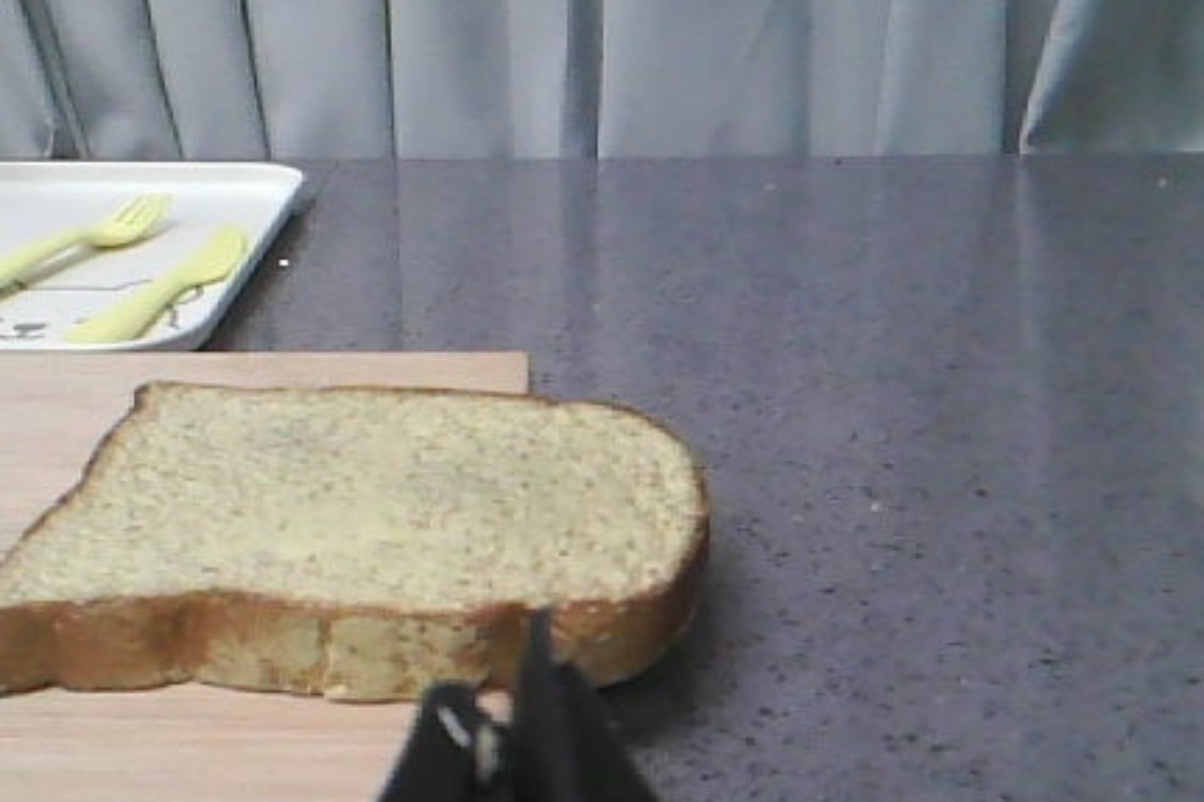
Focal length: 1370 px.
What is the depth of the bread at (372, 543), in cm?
28.2
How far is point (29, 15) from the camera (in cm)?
74.5
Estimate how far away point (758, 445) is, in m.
0.404
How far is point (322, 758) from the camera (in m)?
0.246
